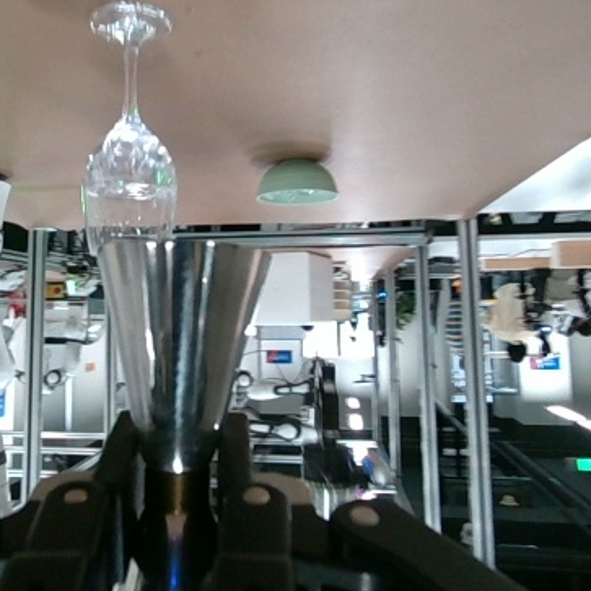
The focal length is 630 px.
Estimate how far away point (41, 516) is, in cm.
11.0
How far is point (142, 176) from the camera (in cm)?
55.3
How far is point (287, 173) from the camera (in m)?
1.008
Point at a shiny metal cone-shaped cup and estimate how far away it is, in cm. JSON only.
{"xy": [179, 295], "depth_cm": 12.9}
